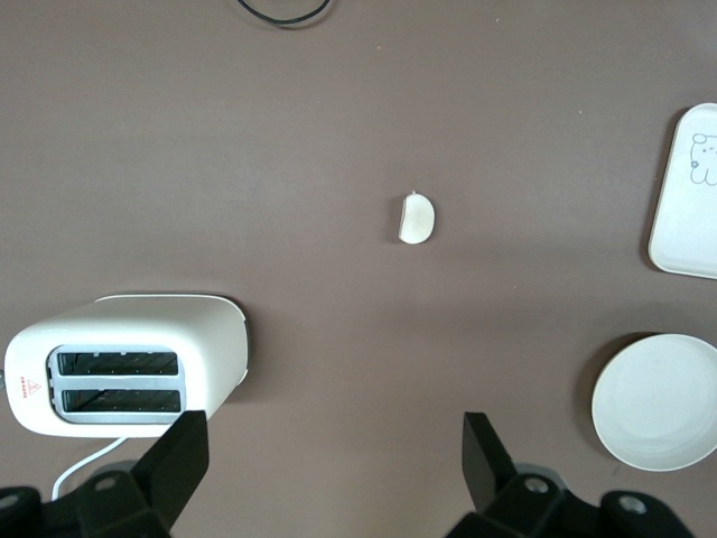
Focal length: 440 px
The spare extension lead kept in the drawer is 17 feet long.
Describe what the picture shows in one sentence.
A white two-slot toaster, a small white object, a round white dish and a white tray with a cartoon animal drawing sit on a grey-brown surface, with two black gripper fingers at the bottom edge.
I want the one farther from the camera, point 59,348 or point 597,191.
point 597,191
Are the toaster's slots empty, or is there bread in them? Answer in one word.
Empty
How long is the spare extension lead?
17 feet
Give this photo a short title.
Kitchen items on a plain surface
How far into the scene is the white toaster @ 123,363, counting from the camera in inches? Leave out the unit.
19.3
